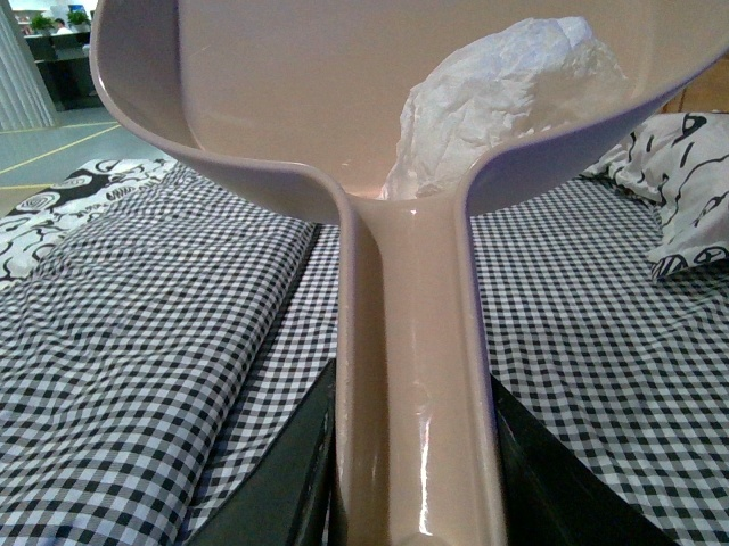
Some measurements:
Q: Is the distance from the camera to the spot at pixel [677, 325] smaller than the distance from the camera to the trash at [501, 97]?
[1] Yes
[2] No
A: 2
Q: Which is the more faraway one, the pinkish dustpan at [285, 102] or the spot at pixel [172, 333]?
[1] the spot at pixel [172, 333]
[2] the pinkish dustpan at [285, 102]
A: 1
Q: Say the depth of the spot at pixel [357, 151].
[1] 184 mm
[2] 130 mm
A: 1
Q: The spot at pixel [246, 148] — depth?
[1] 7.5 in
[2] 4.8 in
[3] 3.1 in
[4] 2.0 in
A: 1
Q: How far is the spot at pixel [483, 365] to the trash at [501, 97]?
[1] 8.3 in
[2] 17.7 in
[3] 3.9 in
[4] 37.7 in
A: 3
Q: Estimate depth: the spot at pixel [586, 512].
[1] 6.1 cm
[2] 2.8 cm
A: 1
